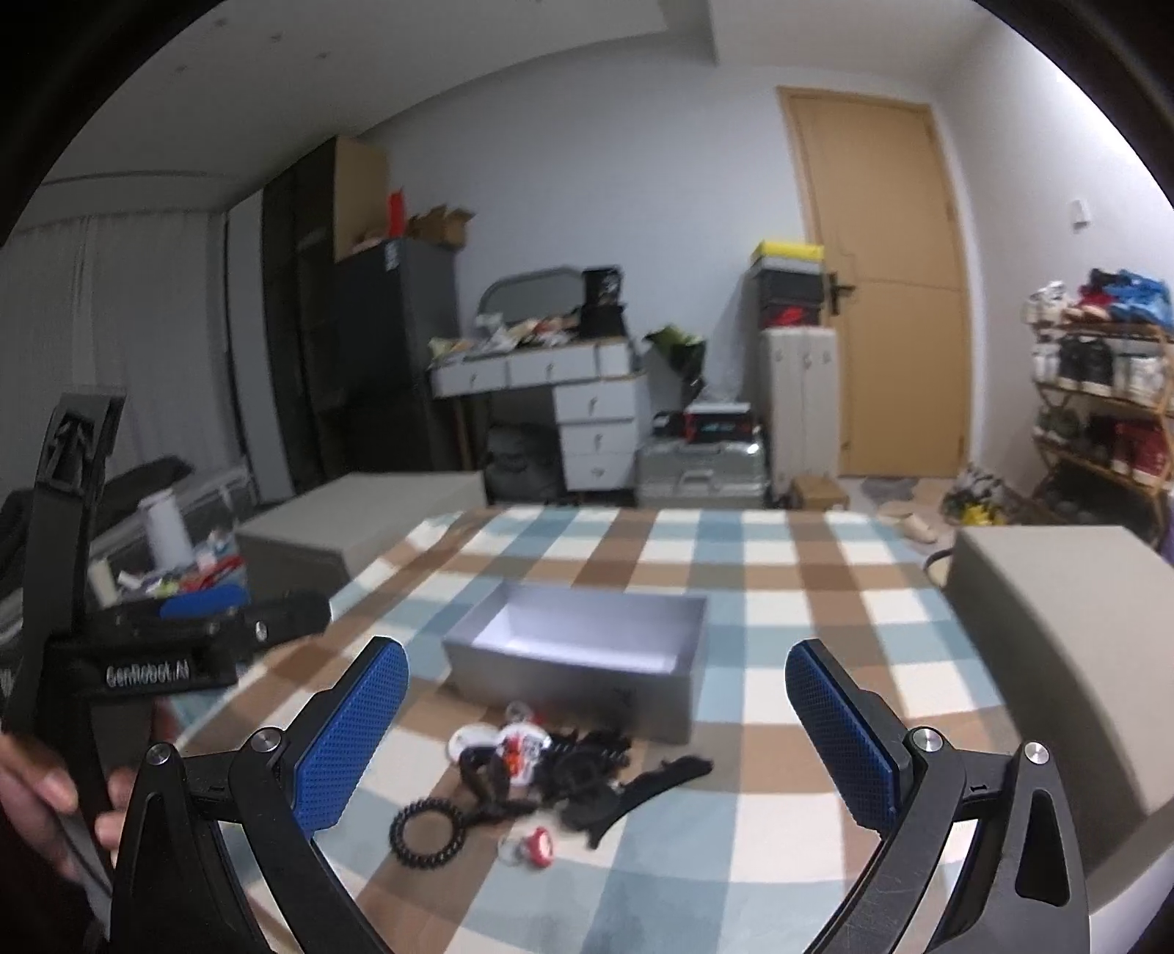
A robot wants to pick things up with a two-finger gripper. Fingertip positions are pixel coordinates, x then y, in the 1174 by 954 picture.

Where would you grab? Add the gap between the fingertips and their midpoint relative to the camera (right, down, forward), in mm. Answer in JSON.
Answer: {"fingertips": [[446, 813], [531, 784]], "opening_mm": 58, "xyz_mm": [-68, 178, 232]}

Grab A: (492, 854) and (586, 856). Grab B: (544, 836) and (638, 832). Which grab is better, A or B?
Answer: A

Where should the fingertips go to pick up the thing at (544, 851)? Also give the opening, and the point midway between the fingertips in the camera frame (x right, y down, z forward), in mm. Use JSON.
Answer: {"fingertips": [[527, 875], [556, 828]], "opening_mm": 37, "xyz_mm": [-32, 192, 200]}

